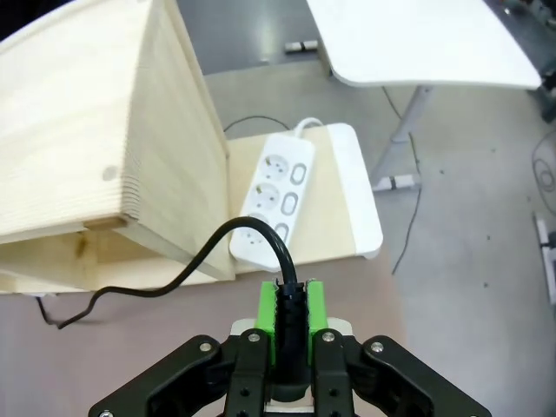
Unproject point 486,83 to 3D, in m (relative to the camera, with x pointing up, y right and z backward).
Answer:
(0.309, 0.487, -0.578)

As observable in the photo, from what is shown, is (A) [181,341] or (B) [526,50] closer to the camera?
(A) [181,341]

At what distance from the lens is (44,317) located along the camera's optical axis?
1.431 ft

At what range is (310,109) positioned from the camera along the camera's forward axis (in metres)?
1.590

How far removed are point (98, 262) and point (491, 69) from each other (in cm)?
90.5

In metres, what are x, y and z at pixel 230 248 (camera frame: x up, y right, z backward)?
(-0.039, -0.057, -0.368)

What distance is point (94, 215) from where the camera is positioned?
0.124 metres

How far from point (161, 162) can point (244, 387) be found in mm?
142

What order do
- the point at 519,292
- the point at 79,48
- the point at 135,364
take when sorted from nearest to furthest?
the point at 79,48 → the point at 135,364 → the point at 519,292

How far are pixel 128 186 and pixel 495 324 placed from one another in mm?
1650

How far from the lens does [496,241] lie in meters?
1.332

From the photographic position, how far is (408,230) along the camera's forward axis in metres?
1.372

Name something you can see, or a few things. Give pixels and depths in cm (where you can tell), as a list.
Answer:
- cable [284,266]
- wooden shelf [95,130]: 13.6 cm
- white power strip [279,195]: 39.2 cm

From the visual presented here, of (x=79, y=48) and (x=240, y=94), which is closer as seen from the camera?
(x=79, y=48)

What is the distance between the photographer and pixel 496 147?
1496 mm

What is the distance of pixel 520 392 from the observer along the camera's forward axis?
1.078 meters

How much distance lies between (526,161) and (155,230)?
6.812ft

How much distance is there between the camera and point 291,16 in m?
1.857
